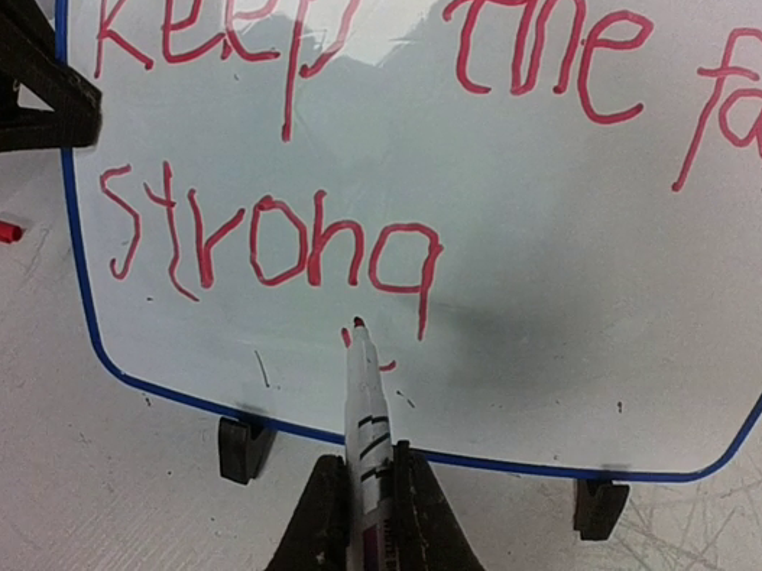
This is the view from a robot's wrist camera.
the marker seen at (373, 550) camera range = 7.1 centimetres.
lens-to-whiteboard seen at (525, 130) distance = 13.1 centimetres.
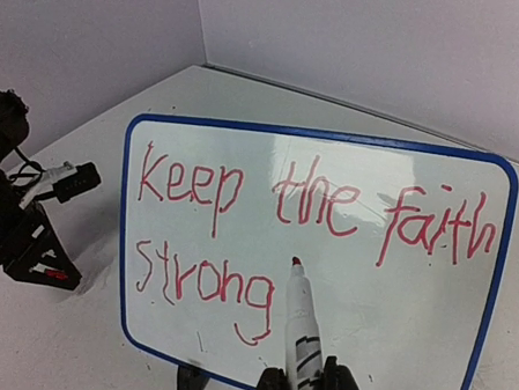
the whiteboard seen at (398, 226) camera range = 25.3 centimetres.
